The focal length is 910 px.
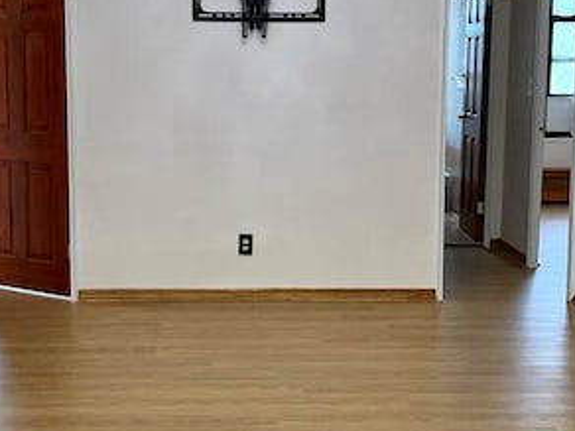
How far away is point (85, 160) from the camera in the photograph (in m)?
5.11

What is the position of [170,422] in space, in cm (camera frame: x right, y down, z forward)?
(-46, 81, 358)

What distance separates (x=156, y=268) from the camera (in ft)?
17.3

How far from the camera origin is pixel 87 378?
4034 mm

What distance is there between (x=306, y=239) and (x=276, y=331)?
729 millimetres

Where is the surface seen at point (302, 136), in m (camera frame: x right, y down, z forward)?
(0.08, -0.45, 5.20)

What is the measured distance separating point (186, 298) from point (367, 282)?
1061 millimetres

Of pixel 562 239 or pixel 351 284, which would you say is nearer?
pixel 351 284

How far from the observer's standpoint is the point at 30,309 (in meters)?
5.10

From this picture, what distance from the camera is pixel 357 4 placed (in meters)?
5.09

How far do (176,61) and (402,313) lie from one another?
1896 millimetres

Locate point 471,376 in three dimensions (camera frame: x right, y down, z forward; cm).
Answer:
(82, 72, 412)

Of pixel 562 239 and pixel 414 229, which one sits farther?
pixel 562 239

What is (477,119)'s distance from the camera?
7104 mm

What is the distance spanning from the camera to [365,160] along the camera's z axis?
525 cm

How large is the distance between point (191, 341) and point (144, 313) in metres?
0.56

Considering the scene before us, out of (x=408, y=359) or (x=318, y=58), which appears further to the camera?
(x=318, y=58)

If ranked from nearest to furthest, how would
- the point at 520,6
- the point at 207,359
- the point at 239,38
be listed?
the point at 207,359, the point at 239,38, the point at 520,6

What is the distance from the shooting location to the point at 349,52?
16.9 ft

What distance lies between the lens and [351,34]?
16.8 feet

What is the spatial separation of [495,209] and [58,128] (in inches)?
134

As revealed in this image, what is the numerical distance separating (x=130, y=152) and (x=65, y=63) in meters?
0.62

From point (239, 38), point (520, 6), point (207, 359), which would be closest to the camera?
point (207, 359)
